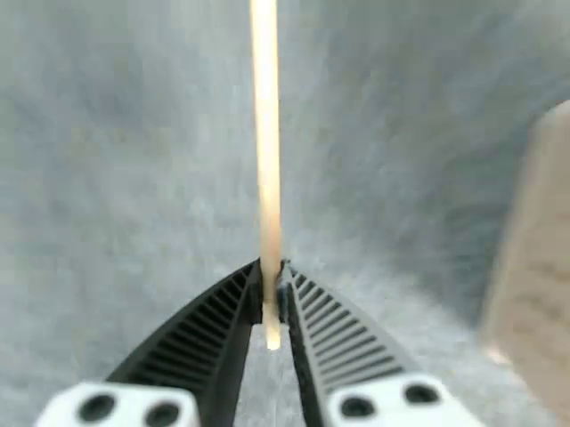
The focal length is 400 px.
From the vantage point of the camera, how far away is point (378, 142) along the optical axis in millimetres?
209

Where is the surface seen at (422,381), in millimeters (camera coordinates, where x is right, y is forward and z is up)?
(26, 77, -32)

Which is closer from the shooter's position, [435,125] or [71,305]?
[435,125]

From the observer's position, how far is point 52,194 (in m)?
0.236

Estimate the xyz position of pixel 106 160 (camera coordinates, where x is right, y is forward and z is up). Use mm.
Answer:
(-101, 228, 30)

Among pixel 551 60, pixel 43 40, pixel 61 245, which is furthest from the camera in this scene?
pixel 61 245

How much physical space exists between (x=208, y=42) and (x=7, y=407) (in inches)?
10.51

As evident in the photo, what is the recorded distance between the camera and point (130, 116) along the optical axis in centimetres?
22.1

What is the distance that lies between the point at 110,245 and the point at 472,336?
0.212 metres

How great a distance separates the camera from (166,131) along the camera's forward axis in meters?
0.221

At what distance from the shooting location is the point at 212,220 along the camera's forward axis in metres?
0.228

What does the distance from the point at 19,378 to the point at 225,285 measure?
22.7 centimetres

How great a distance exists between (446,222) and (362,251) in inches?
1.83

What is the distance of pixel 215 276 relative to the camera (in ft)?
0.768

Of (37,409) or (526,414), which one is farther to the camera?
(37,409)

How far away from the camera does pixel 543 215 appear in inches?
8.11

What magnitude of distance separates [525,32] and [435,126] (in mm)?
57

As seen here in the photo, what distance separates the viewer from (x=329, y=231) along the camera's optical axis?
8.70 inches

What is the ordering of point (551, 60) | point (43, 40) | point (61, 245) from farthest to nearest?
1. point (61, 245)
2. point (43, 40)
3. point (551, 60)

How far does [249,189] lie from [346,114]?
0.214ft

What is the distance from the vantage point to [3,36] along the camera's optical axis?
21.9 centimetres

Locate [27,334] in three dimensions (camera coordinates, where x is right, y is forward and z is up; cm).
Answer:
(-16.3, 25.5, -7.6)

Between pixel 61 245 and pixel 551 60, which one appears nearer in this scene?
pixel 551 60
